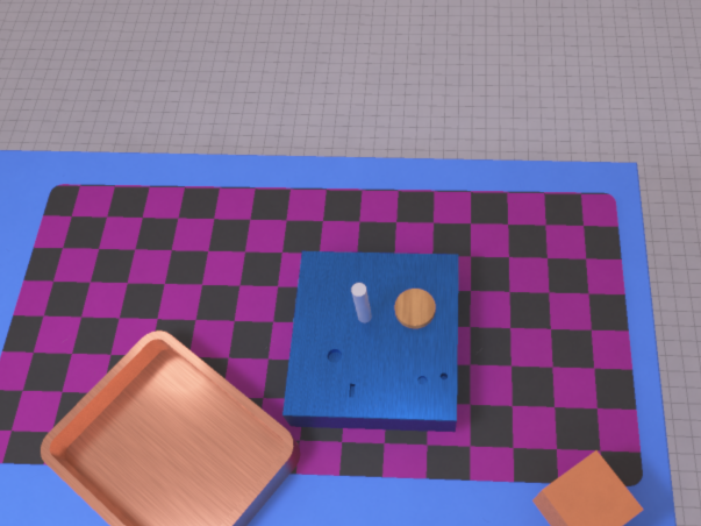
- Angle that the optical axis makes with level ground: 62°
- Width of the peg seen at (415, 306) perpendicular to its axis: 3 cm
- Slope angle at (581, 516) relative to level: 0°
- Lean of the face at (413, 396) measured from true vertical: 90°
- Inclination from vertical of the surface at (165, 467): 90°
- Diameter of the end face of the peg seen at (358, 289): 1 cm
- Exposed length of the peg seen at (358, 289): 5 cm
